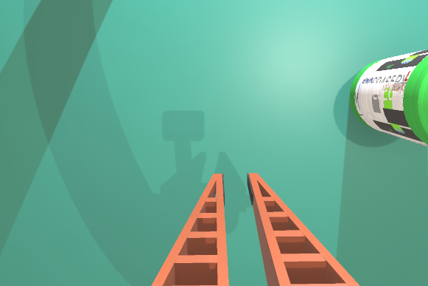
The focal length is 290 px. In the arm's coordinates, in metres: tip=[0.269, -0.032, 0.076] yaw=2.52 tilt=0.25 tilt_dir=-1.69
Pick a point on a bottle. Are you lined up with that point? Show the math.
Bottle: pixel (425, 98)
Going straight down, the gripper lands at: (243, 134)
Error right in the picture ≈ 0.108 m
Error up in the picture ≈ 0.040 m
Picture right, in the arm's axes = (cos(yaw), sin(yaw)) = (cos(2.52), sin(2.52)) = (-0.813, 0.582)
Picture up, in the arm's axes = (-sin(yaw), cos(yaw)) = (-0.582, -0.813)
Move = error right × picture right + error up × picture up = 0.108 × (-0.813, 0.582) + 0.040 × (-0.582, -0.813) = (-0.111, 0.030) m
Goal = tip + move = (0.269, -0.032) + (-0.111, 0.030) = (0.158, -0.002) m
Length of the move = √((-0.111)² + 0.030²) = 0.115 m
Lined up (within 0.02 m)? 0.115 ≥ 0.02, so no
